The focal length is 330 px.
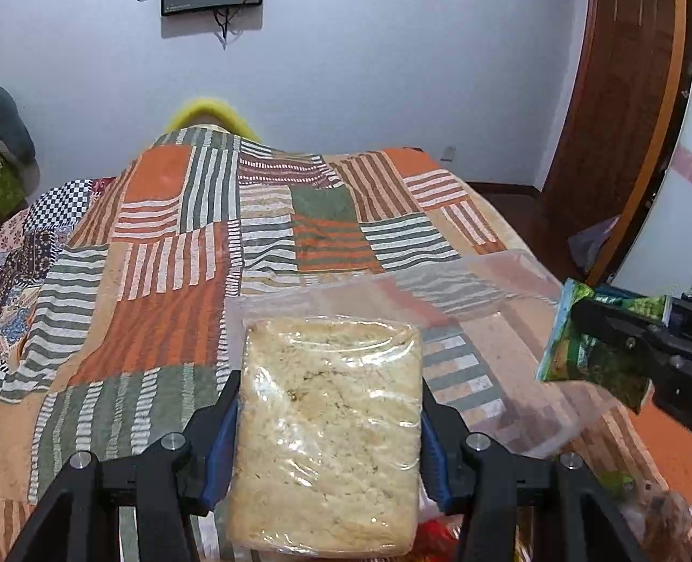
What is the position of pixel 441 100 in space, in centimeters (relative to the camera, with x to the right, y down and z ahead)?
(50.2, -93.3, 148.8)

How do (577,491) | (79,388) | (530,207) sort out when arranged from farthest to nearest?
(530,207)
(79,388)
(577,491)

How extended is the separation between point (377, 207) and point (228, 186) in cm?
26.3

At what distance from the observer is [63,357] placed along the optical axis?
28.6 cm

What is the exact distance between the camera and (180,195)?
51.2cm

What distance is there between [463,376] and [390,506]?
0.191 meters

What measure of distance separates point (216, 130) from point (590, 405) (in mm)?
830

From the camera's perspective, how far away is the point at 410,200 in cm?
58.9

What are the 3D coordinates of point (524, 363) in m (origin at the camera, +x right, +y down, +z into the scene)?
(0.158, 0.071, 0.256)

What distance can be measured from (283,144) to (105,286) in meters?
1.223

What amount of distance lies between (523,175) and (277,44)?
1.770 metres

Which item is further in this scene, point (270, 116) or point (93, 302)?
point (270, 116)

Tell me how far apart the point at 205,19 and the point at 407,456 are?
1.481 metres

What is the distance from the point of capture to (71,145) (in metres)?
1.007

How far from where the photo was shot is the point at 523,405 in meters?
0.224

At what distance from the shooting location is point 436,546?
12.2 cm

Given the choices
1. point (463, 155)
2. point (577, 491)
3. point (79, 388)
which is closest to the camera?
point (577, 491)

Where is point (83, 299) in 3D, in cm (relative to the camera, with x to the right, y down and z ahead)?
(-36.1, 2.2, 35.3)

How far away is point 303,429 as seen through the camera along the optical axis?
88 mm

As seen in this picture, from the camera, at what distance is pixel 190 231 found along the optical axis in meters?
0.462

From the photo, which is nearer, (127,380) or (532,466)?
(532,466)

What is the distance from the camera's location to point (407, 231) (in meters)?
0.533

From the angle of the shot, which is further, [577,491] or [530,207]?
[530,207]
